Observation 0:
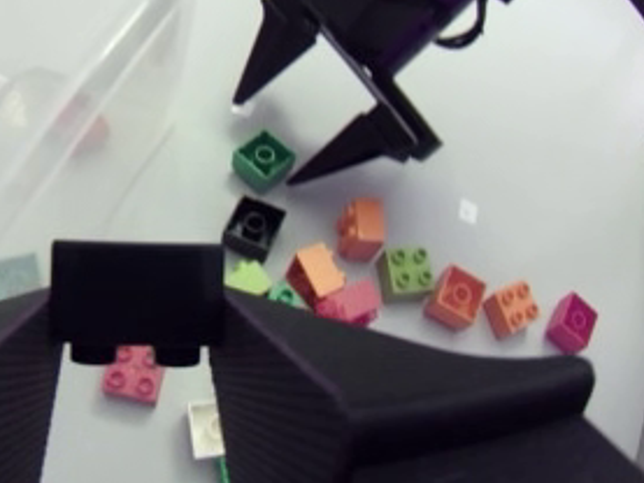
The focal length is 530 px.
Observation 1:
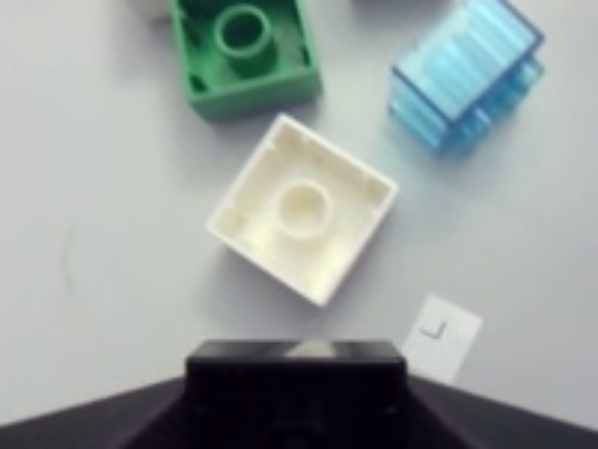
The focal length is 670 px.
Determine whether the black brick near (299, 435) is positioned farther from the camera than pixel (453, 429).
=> yep
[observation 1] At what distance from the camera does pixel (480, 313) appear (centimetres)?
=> about 16.3 cm
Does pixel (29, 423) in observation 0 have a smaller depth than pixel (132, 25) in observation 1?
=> yep
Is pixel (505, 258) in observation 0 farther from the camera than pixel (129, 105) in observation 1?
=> yep
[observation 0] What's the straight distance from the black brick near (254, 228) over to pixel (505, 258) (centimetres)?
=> about 19.8 cm
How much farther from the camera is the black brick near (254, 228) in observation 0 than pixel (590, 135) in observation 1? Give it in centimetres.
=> 17.3 cm
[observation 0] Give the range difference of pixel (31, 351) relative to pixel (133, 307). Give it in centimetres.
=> about -2.1 cm
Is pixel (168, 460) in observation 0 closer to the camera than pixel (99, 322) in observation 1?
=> nope
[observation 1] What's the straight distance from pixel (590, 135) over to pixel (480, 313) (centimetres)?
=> about 5.6 cm
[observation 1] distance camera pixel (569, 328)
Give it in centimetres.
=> about 16.0 cm
